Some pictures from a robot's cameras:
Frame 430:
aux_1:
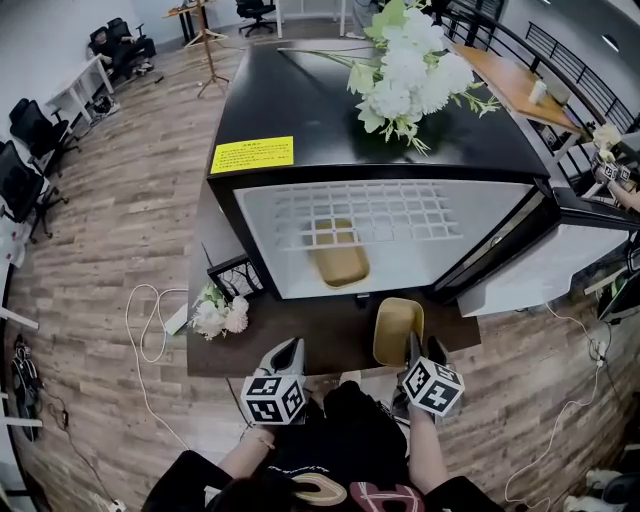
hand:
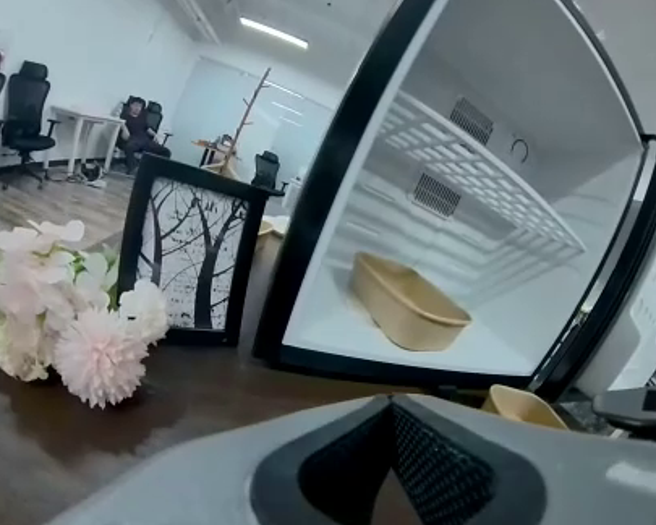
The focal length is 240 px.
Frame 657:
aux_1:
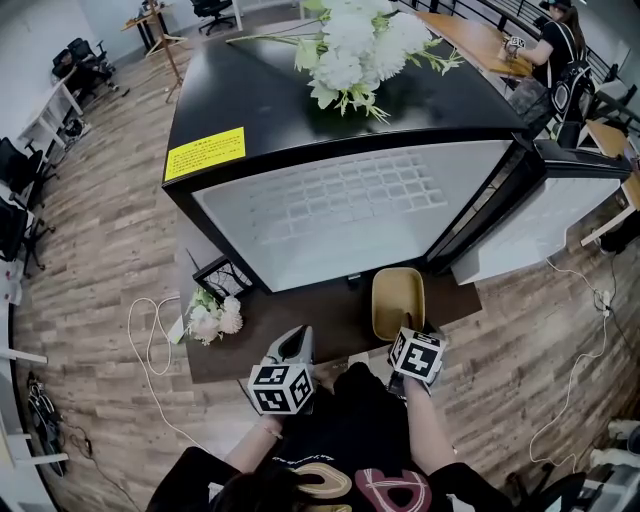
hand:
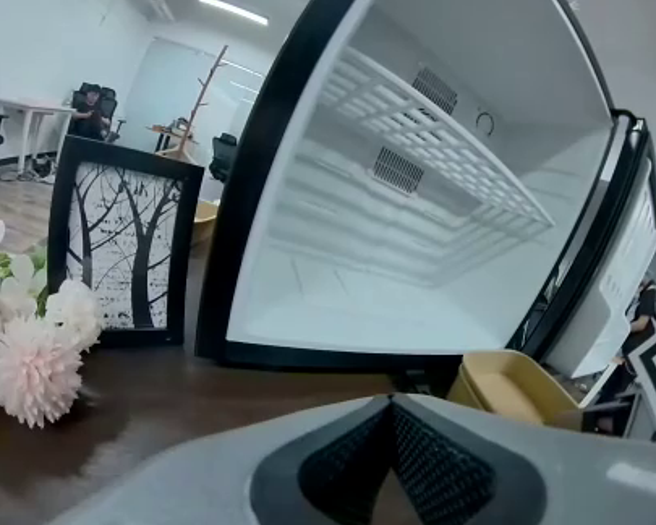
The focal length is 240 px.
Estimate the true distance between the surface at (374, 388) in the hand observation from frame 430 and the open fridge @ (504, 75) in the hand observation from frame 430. About 470 mm, straight-line.
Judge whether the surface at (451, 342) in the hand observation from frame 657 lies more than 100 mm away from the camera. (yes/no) Yes
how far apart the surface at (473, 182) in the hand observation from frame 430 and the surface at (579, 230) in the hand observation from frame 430 The distance is about 209 mm.
